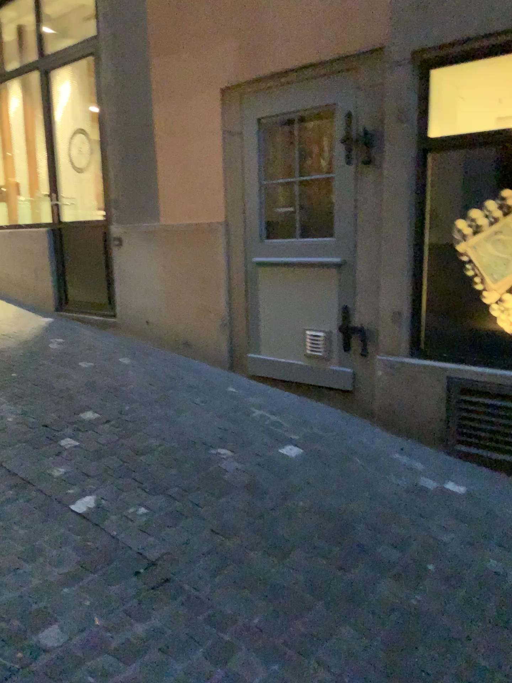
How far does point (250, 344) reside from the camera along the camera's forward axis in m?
4.11

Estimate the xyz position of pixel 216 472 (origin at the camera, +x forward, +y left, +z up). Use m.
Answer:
(2.82, 0.19, -0.69)

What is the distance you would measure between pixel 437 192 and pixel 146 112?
98.9 inches

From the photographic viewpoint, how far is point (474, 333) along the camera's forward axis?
3145mm

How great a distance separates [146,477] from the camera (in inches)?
108

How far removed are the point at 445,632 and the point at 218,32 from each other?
3.75 meters

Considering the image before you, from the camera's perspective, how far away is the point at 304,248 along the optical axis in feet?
12.1

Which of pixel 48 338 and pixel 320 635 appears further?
pixel 48 338

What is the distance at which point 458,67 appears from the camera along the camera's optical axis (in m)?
3.38

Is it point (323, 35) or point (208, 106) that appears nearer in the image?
point (323, 35)

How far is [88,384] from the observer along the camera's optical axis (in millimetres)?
3854

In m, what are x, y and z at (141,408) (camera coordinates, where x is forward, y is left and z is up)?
(3.53, 0.71, -0.46)

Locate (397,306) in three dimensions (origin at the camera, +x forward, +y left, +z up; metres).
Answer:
(3.34, -0.84, 0.16)

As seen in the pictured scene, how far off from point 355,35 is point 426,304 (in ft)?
5.22

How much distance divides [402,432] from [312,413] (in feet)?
1.90

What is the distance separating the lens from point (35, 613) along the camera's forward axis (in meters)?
1.83

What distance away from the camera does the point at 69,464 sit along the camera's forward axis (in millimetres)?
2822

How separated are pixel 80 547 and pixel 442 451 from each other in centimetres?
200

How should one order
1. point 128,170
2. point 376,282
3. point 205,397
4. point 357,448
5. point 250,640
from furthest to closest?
point 128,170
point 205,397
point 376,282
point 357,448
point 250,640

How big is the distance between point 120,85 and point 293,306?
8.06 feet

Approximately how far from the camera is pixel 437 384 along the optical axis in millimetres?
3189

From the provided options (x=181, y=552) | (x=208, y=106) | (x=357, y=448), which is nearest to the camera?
(x=181, y=552)

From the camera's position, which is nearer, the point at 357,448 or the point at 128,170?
the point at 357,448
